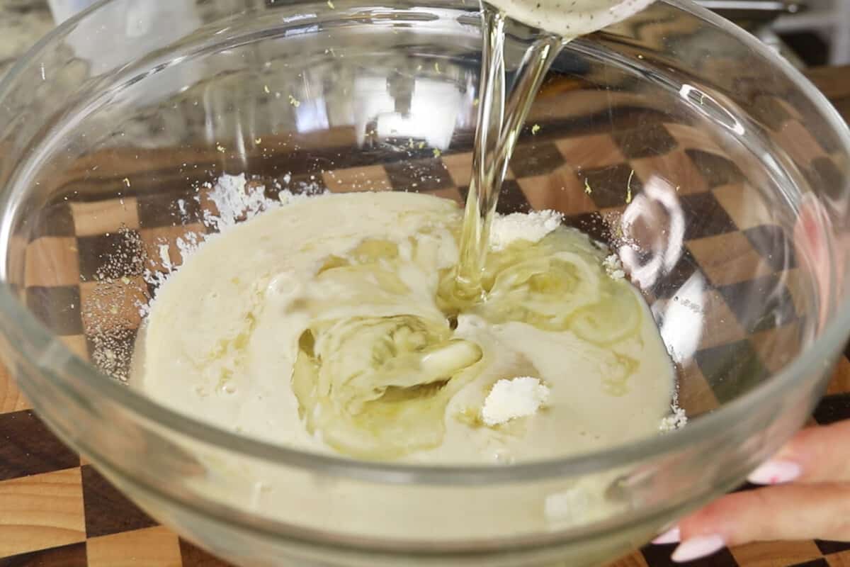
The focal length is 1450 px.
[request] How far does the camera sit from the stream of oil located at (498,136)? (in centimeters) Leave out the unit.
[reply] 47.3
[request] How far is pixel (125,295) to the pale yellow batter located at (403,337)? (in centimeters) Leave out the unit.
[reply] 8.9
[request] From where this photo was taken, how far away is the pale yellow batter located at (403,337)? (in centimeters) Leave out the unit.
[reply] 45.8
[request] I'd like the distance from the camera to pixel (711,202). (in centimeters) Leave out the unit.
[reply] 48.3
[request] Estimate the camera's range to pixel (125,295). (in centimeters) Leave out the unit.
[reply] 45.7
[request] depth of pixel (314,135)
(in centimeters) Leave out the unit.
[reply] 50.7
